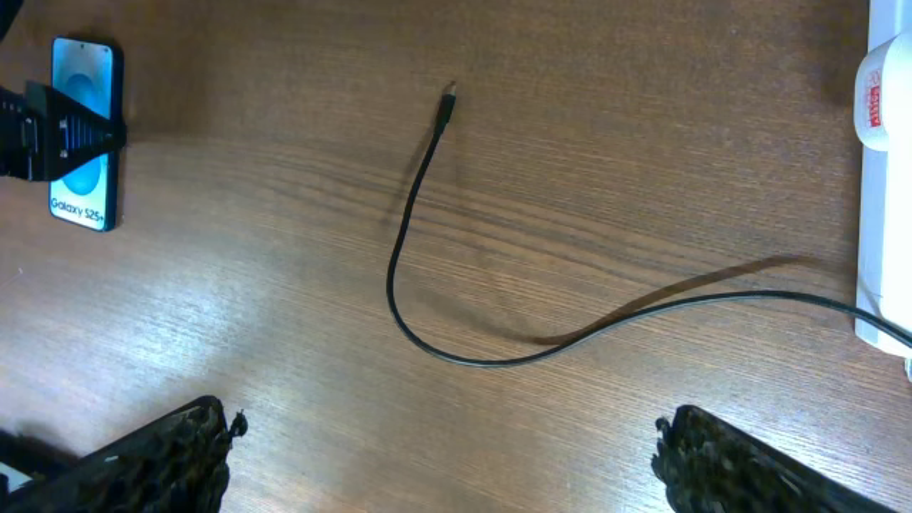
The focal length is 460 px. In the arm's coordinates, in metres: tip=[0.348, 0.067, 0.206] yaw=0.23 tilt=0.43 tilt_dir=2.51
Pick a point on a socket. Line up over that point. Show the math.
Socket: pixel (884, 187)
Spot straight below the gripper: (549, 276)
Offset right in the picture: about 0.160 m
Offset up in the picture: about 0.055 m
Picture right, in the arm's axes = (cos(yaw), sin(yaw)) = (cos(0.23), sin(0.23)) = (0.974, 0.228)
Picture up, in the arm's axes = (-sin(yaw), cos(yaw)) = (-0.228, 0.974)
Move = offset right * picture right + offset up * picture up = 0.160 * (0.974, 0.228) + 0.055 * (-0.228, 0.974) = (0.143, 0.090) m
New position = tip + move = (0.348, 0.067) + (0.143, 0.090) = (0.491, 0.157) m
Distance to move = sqrt(0.143^2 + 0.090^2) = 0.169 m
Lined up before moving (within 0.02 m)? 0.169 >= 0.02, so no
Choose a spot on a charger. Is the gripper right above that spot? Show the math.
Charger: pixel (391, 281)
Spot straight below the gripper: (549, 276)
Offset right in the picture: about -0.111 m
Offset up in the picture: about -0.009 m
Picture right, in the arm's axes = (cos(yaw), sin(yaw)) = (cos(0.23), sin(0.23)) = (0.974, 0.228)
Picture up, in the arm's axes = (-sin(yaw), cos(yaw)) = (-0.228, 0.974)
Move = offset right * picture right + offset up * picture up = -0.111 * (0.974, 0.228) + (-0.009) * (-0.228, 0.974) = (-0.106, -0.034) m
New position = tip + move = (0.348, 0.067) + (-0.106, -0.034) = (0.242, 0.033) m
Distance to move = sqrt((-0.106)^2 + (-0.034)^2) = 0.111 m
Lined up (within 0.02 m)? 0.111 >= 0.02, so no
